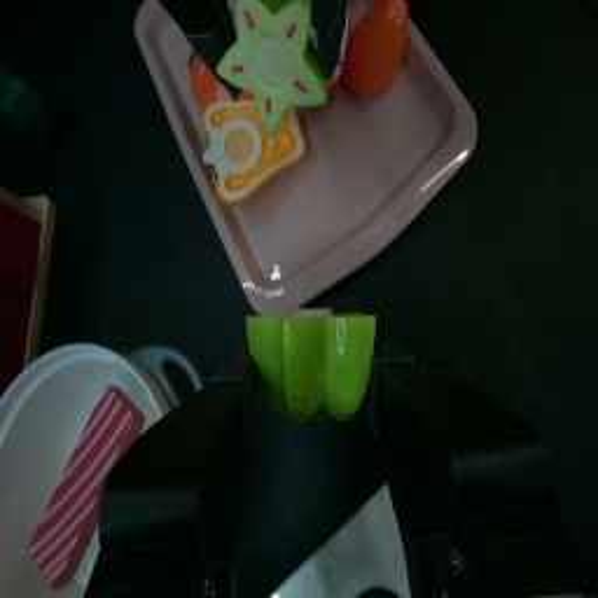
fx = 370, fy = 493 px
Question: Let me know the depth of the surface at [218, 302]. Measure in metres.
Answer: 0.233 metres.

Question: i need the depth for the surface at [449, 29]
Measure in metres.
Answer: 0.228 metres.

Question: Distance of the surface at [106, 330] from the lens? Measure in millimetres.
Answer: 247 millimetres.

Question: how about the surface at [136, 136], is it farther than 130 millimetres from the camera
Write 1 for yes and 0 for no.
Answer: 1

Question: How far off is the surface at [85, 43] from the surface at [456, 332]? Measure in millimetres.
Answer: 322 millimetres.

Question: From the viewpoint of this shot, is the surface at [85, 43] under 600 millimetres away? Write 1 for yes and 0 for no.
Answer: 1

